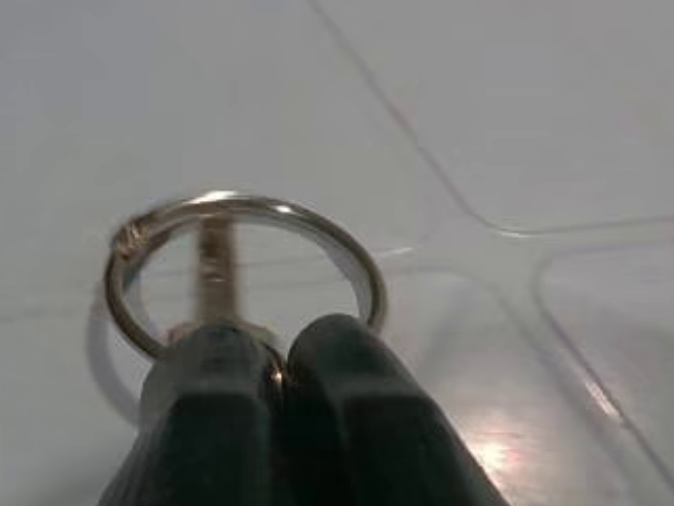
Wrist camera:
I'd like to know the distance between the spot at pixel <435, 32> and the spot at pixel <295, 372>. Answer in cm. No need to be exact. ~11 centimetres
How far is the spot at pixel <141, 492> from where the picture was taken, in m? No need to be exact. It's roughly 0.07 metres from the lens.
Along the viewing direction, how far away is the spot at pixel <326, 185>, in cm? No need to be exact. Close to 15 centimetres.
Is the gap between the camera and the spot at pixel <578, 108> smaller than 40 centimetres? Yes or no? yes
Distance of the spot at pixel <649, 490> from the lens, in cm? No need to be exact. 12 centimetres, roughly.
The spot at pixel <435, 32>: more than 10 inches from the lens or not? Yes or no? no
